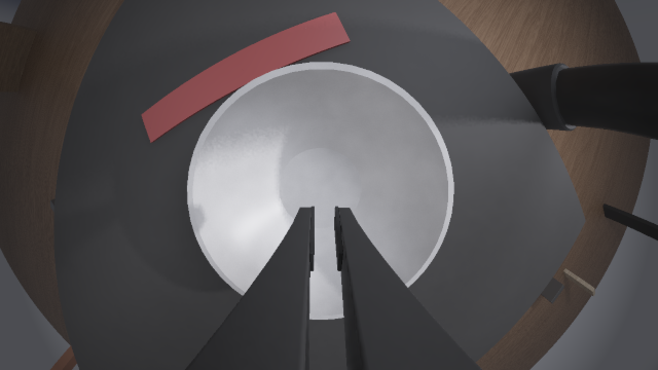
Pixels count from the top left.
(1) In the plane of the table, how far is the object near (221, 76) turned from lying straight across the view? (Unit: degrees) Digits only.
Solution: 23
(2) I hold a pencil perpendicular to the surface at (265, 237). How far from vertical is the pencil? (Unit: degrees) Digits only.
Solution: 43
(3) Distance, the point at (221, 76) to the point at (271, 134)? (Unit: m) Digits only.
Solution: 0.075
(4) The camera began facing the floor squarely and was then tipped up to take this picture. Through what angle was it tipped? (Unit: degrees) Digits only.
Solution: 13
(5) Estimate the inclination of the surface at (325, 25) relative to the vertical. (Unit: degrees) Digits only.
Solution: 90
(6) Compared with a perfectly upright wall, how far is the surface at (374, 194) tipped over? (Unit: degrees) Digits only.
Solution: 51
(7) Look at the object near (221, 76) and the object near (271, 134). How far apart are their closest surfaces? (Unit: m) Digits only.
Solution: 0.045
